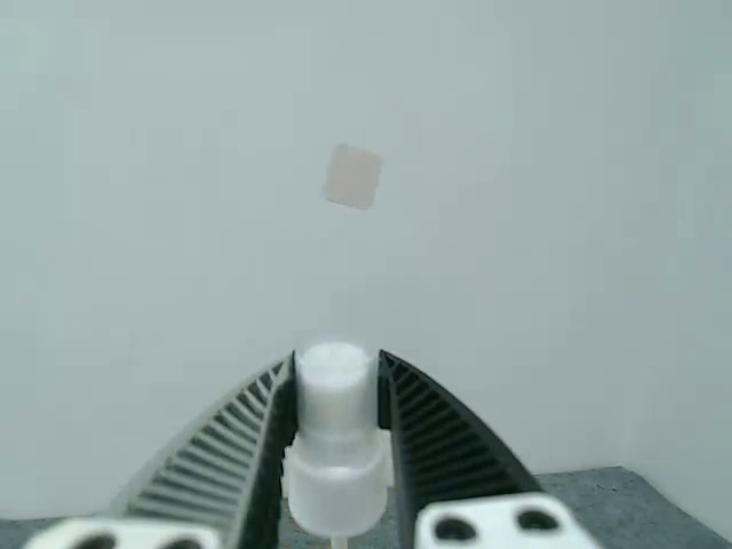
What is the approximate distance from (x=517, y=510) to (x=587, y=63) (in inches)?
25.65

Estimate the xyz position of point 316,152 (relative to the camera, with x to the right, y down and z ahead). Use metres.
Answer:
(-0.049, -0.127, 0.518)

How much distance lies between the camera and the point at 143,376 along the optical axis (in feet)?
1.642

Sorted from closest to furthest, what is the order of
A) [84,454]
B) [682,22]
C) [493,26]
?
[84,454] → [493,26] → [682,22]

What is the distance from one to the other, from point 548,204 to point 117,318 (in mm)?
505

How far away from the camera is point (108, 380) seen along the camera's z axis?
0.488 m

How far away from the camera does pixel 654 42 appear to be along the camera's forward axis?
0.637 metres

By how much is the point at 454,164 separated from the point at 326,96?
0.538 feet

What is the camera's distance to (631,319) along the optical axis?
75.1 centimetres

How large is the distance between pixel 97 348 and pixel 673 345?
2.401 feet

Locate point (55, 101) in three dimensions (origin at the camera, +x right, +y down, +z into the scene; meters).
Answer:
(-0.256, -0.147, 0.428)

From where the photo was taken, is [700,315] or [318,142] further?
[700,315]

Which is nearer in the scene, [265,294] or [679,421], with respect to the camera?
[265,294]

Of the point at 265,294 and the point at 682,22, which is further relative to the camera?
the point at 682,22

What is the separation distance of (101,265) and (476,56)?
1.415ft

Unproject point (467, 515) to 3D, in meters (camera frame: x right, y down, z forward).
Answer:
(0.014, 0.033, 0.072)

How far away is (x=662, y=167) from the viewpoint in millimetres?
700

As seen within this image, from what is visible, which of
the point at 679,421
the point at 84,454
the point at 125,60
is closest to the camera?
the point at 125,60

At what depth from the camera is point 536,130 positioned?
24.00 inches

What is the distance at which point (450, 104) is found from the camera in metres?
0.559

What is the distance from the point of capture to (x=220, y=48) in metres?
0.464

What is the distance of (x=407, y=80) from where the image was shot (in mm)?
534

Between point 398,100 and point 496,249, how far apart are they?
0.218m
